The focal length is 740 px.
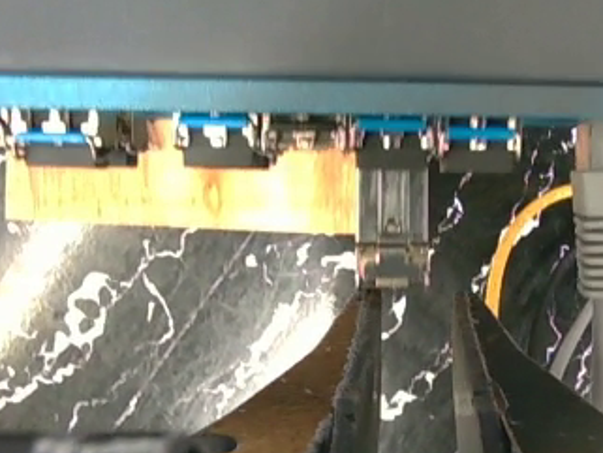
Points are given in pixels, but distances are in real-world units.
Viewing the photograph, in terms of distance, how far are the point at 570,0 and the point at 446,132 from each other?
0.028 metres

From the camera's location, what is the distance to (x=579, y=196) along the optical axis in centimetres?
12.3

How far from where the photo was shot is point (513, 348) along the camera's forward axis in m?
0.107

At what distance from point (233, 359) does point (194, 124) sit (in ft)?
1.105

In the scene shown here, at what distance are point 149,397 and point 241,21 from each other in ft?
1.218

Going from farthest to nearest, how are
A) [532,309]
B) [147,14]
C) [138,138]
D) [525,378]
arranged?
[532,309] > [138,138] > [147,14] > [525,378]

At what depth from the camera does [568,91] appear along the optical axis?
0.109 metres

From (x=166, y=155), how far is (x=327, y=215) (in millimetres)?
96

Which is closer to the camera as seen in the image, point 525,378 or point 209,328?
point 525,378

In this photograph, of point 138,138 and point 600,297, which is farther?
point 138,138

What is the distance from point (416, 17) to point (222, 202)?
12.73 inches

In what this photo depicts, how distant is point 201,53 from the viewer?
0.377 feet

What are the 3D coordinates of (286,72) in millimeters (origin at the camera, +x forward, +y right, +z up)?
(114, -2, 24)

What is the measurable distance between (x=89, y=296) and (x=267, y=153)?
349 millimetres

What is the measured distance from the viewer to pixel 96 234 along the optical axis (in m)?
0.448

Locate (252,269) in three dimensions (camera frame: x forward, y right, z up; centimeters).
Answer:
(44.1, -2.7, -2.5)

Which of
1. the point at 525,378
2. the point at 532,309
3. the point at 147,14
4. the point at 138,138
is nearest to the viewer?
the point at 525,378

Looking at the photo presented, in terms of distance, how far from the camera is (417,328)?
43.4 cm

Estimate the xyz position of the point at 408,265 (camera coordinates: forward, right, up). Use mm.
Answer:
(126, 19, -7)

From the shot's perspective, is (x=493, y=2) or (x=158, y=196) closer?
(x=493, y=2)

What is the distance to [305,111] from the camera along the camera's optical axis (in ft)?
0.376

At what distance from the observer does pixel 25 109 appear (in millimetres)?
129

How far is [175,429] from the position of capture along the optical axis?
0.451 metres
